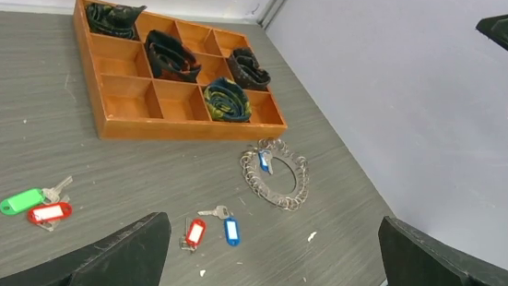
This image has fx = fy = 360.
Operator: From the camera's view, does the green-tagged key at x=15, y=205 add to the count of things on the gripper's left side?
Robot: yes
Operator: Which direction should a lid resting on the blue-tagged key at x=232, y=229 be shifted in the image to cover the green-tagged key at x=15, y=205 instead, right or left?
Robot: left
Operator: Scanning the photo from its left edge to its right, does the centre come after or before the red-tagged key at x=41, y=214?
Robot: after
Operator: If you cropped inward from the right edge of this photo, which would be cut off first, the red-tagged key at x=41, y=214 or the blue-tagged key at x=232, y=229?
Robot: the blue-tagged key
